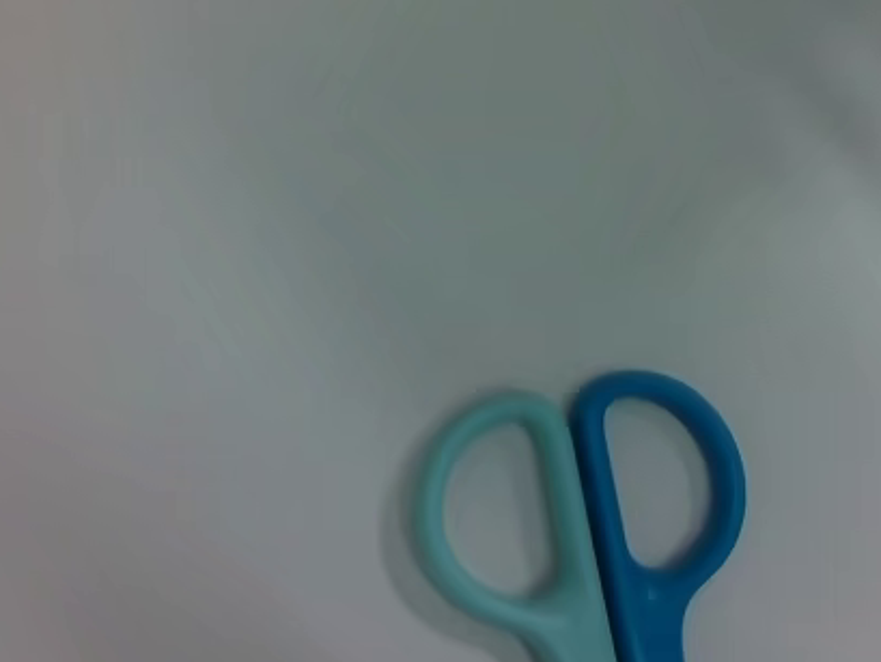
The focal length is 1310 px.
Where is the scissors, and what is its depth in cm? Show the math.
Location: (602, 630)
Endpoints: (418, 554), (729, 554)
Size in pixels = 729 - 418 = 311 px
Physical size ≈ 4.9 cm
Depth = focal length × physical size / size in pixels = 1310 × 4.9 / 311 = 20.6 cm
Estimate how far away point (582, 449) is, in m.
0.20
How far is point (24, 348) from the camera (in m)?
0.20
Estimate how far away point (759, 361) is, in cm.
21.8
